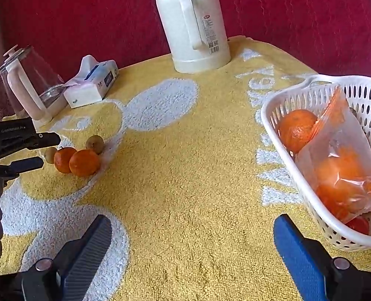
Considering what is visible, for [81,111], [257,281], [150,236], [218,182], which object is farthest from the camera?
[81,111]

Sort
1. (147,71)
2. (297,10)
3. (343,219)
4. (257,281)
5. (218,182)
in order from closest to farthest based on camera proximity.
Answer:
(343,219) < (257,281) < (218,182) < (147,71) < (297,10)

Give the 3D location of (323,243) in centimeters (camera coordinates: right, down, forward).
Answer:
(10.9, 7.3, 14.5)

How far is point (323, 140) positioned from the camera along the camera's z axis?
0.126m

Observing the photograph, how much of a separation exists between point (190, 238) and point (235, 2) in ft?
2.750

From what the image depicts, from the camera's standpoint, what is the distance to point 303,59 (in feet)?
2.496

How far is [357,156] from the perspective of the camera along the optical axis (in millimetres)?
109

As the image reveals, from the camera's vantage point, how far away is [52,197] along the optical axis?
27.1 centimetres

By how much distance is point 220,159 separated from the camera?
0.802 feet

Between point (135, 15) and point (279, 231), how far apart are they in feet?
2.869

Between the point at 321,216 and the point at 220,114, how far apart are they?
225 mm

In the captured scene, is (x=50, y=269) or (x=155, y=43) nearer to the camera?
(x=50, y=269)

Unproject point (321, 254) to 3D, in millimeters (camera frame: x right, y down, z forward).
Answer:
(55, 42, 73)

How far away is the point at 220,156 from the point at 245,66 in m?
0.242

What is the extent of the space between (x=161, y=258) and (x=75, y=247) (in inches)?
4.28

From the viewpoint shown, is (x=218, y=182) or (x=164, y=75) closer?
(x=218, y=182)

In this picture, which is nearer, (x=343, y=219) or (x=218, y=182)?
(x=343, y=219)

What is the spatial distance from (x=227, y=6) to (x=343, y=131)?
79.8 centimetres

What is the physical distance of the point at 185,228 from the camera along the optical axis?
0.630ft

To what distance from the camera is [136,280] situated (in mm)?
163

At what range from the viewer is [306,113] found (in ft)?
0.571

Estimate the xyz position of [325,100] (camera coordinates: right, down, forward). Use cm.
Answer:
(14.0, -5.2, 19.4)

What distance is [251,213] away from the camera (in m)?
0.186
